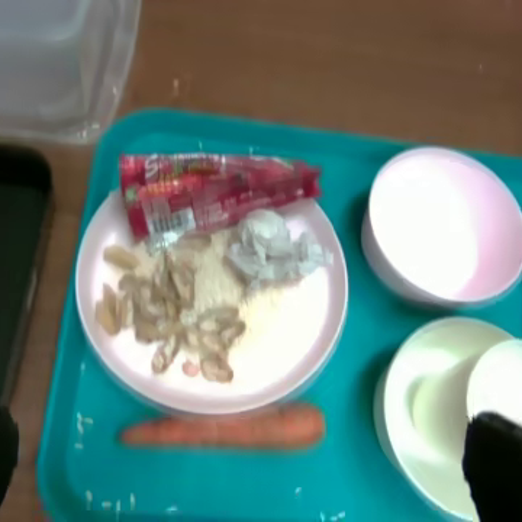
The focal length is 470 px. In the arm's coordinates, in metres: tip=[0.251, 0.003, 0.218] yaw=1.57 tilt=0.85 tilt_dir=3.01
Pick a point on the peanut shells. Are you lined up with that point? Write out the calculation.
Peanut shells: pixel (163, 313)
Going straight down, the gripper lands at: (188, 443)
Error right in the picture ≈ -0.021 m
Error up in the picture ≈ 0.079 m
Picture right, in the arm's axes = (cos(yaw), sin(yaw)) = (cos(1.57), sin(1.57)) = (0.001, 1.000)
Picture up, in the arm's axes = (-sin(yaw), cos(yaw)) = (-1.000, 0.001)
Move = error right × picture right + error up × picture up = -0.021 × (0.001, 1.000) + 0.079 × (-1.000, 0.001) = (-0.079, -0.021) m
New position = tip + move = (0.251, 0.003) + (-0.079, -0.021) = (0.172, -0.018) m
Length of the move = √((-0.079)² + (-0.021)²) = 0.082 m
Lined up (within 0.02 m)? 0.082 ≥ 0.02, so no
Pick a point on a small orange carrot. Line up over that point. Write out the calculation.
Small orange carrot: pixel (218, 427)
Going straight down, the gripper lands at: (188, 443)
Error right in the picture ≈ 0.018 m
Error up in the picture ≈ 0.010 m
Picture right, in the arm's axes = (cos(yaw), sin(yaw)) = (cos(1.57), sin(1.57)) = (0.001, 1.000)
Picture up, in the arm's axes = (-sin(yaw), cos(yaw)) = (-1.000, 0.001)
Move = error right × picture right + error up × picture up = 0.018 × (0.001, 1.000) + 0.010 × (-1.000, 0.001) = (-0.010, 0.018) m
New position = tip + move = (0.251, 0.003) + (-0.010, 0.018) = (0.241, 0.021) m
Length of the move = √((-0.010)² + 0.018²) = 0.021 m
Already lined up (within 0.02 m)? 0.021 ≥ 0.02, so no
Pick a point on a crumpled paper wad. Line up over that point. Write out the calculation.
Crumpled paper wad: pixel (274, 250)
Going straight down, the gripper lands at: (188, 443)
Error right in the picture ≈ 0.050 m
Error up in the picture ≈ 0.121 m
Picture right, in the arm's axes = (cos(yaw), sin(yaw)) = (cos(1.57), sin(1.57)) = (0.001, 1.000)
Picture up, in the arm's axes = (-sin(yaw), cos(yaw)) = (-1.000, 0.001)
Move = error right × picture right + error up × picture up = 0.050 × (0.001, 1.000) + 0.121 × (-1.000, 0.001) = (-0.121, 0.050) m
New position = tip + move = (0.251, 0.003) + (-0.121, 0.050) = (0.130, 0.053) m
Length of the move = √((-0.121)² + 0.050²) = 0.131 m
Already lined up (within 0.02 m)? 0.131 ≥ 0.02, so no
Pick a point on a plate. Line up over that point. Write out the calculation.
Plate: pixel (302, 332)
Going straight down, the gripper lands at: (188, 443)
Error right in the picture ≈ 0.077 m
Error up in the picture ≈ 0.074 m
Picture right, in the arm's axes = (cos(yaw), sin(yaw)) = (cos(1.57), sin(1.57)) = (0.001, 1.000)
Picture up, in the arm's axes = (-sin(yaw), cos(yaw)) = (-1.000, 0.001)
Move = error right × picture right + error up × picture up = 0.077 × (0.001, 1.000) + 0.074 × (-1.000, 0.001) = (-0.074, 0.077) m
New position = tip + move = (0.251, 0.003) + (-0.074, 0.077) = (0.177, 0.080) m
Length of the move = √((-0.074)² + 0.077²) = 0.107 m
Already lined up (within 0.02 m)? 0.107 ≥ 0.02, so no
